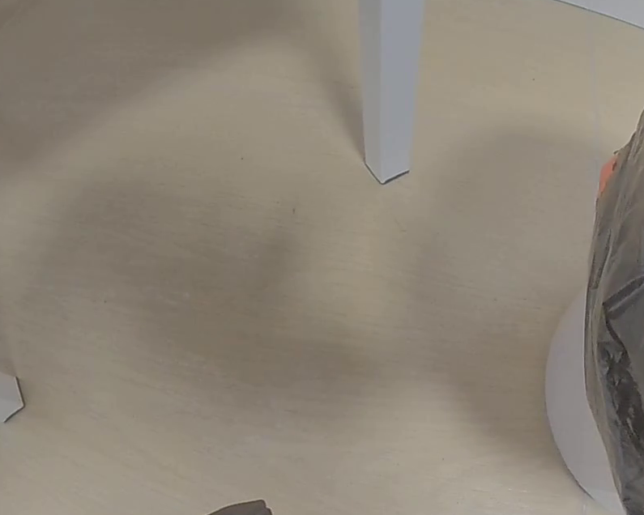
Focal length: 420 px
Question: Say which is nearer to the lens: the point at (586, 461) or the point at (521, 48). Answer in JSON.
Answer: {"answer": "point at (586, 461)"}

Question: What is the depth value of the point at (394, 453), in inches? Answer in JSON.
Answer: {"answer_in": 8.9}

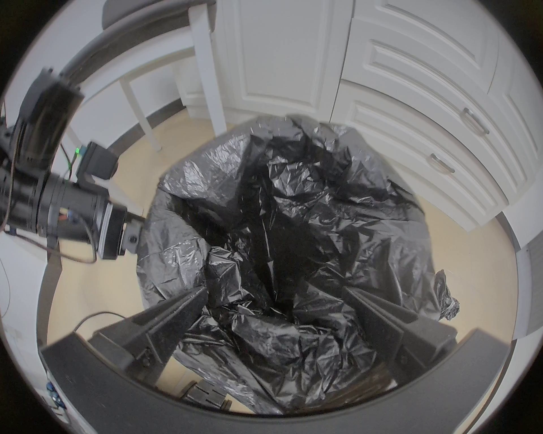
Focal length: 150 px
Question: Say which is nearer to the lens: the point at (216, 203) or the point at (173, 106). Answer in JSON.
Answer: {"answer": "point at (216, 203)"}

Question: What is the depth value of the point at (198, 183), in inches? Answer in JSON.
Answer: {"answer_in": 4.7}

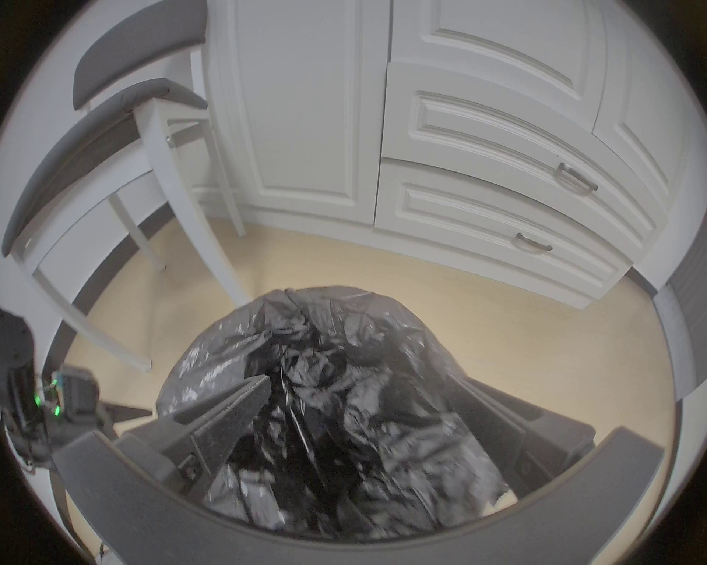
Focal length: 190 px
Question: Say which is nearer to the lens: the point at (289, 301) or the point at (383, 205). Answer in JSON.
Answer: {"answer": "point at (289, 301)"}

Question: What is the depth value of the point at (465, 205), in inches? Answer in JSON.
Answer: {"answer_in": 14.2}

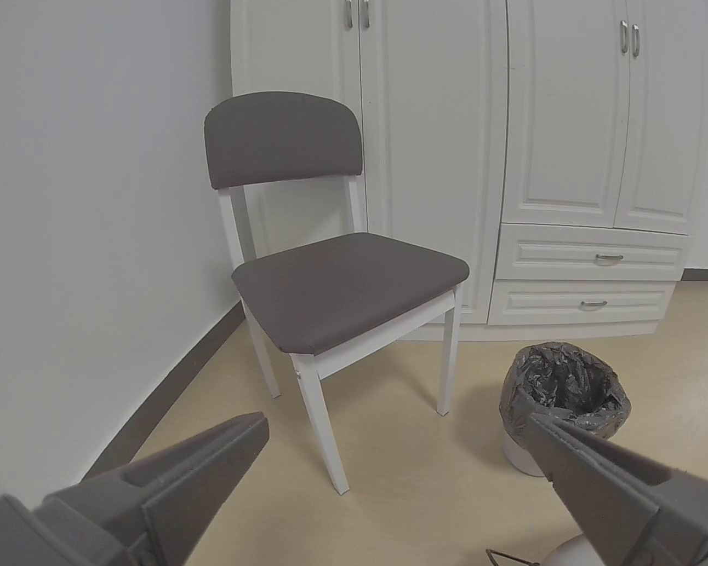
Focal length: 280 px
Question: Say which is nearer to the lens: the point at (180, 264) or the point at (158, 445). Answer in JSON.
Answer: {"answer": "point at (158, 445)"}

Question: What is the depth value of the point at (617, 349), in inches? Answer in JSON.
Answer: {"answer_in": 30.3}

